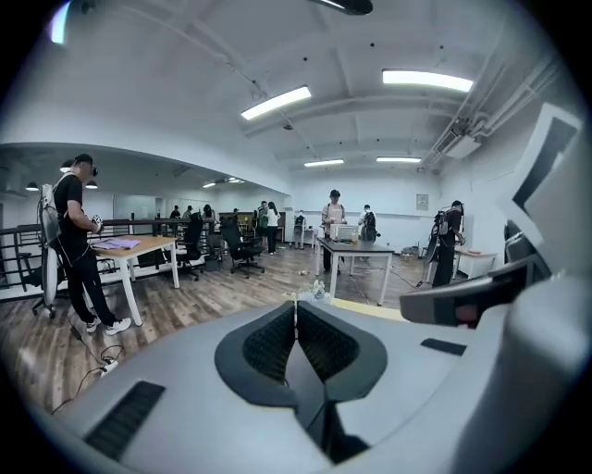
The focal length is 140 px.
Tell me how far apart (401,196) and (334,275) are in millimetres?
4408

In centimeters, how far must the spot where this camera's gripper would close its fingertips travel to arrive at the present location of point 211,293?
199.6

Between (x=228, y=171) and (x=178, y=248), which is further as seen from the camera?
(x=228, y=171)

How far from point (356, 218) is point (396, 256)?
1850mm

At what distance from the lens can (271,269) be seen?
8.776 feet

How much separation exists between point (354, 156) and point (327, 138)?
1164 millimetres

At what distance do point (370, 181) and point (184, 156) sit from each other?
5.214 meters

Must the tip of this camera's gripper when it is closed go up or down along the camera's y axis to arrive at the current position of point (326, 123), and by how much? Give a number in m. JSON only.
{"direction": "up", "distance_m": 2.680}

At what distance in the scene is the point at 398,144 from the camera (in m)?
2.887

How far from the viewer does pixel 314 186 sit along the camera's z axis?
517.7 centimetres

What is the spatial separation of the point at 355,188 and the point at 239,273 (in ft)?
14.763

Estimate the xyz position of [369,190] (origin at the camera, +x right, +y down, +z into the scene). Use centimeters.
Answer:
(256.7, -155.8, 440.2)

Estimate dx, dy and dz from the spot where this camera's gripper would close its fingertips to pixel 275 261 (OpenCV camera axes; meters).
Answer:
(-0.479, 0.566, 3.141)

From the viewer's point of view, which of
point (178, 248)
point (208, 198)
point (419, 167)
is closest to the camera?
point (178, 248)

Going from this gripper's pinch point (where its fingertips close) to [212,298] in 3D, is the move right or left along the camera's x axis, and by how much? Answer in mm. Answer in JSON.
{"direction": "left", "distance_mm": 1021}

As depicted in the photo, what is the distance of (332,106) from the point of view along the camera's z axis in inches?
83.40

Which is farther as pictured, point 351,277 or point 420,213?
point 420,213

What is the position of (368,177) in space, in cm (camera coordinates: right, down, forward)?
(255.1, -202.0, 435.9)

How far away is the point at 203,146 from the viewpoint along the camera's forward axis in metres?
2.263

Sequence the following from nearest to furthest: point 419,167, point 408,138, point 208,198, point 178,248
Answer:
point 178,248
point 408,138
point 419,167
point 208,198

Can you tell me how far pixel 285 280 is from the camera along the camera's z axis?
2242mm

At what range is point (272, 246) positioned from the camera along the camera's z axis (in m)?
3.960

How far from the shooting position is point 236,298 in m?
1.575

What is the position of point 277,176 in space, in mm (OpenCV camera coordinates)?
(-625, -2033, 4606)

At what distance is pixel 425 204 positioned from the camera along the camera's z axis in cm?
364.9

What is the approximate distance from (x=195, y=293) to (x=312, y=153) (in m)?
4.453

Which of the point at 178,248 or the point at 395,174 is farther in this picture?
the point at 395,174
